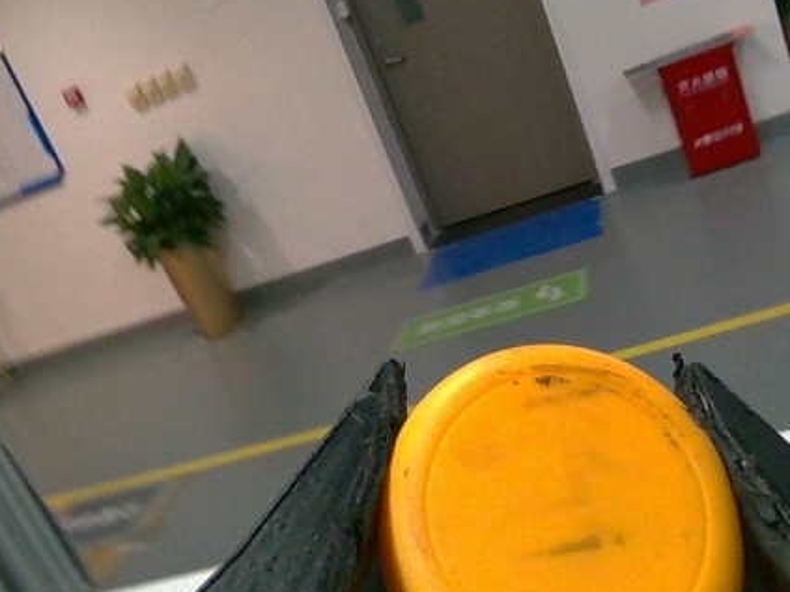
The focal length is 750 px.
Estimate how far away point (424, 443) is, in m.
0.078
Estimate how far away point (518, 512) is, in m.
0.073
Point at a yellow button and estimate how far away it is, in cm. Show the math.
Pixel: (563, 521)
Endpoints: (385, 503), (733, 503)
Span in the image = 733 - 385 = 348 px
Actual span ≈ 3.6 cm
Depth = focal length * actual span / span in the image = 750 * 3.6 / 348 = 7.8 cm
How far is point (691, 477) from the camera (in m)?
0.076
